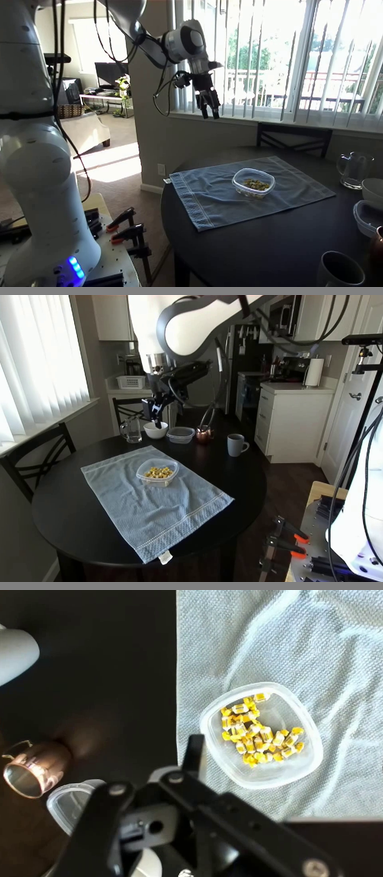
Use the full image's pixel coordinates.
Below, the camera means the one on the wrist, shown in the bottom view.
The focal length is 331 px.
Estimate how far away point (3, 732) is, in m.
0.733
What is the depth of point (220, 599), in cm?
47.8
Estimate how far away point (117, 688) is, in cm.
59.5
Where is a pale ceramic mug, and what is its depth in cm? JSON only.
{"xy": [14, 660], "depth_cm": 55.1}
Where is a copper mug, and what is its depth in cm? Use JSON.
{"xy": [51, 761], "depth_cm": 66.8}
